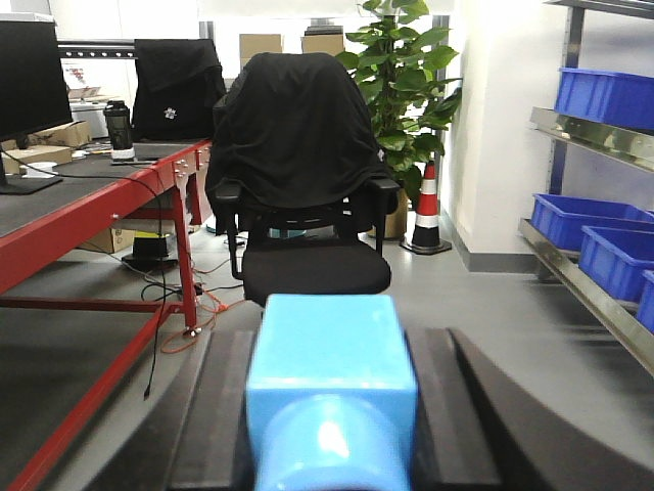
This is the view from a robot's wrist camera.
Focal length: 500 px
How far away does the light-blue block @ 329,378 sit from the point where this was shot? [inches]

About 3.3 inches.

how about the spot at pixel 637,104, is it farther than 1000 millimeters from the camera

Yep.

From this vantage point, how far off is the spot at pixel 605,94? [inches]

About 73.3 inches.

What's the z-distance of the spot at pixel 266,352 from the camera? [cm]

About 9.1 centimeters.

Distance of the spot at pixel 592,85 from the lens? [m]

About 1.968 meters.

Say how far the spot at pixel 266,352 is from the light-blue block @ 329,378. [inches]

About 0.5 inches.

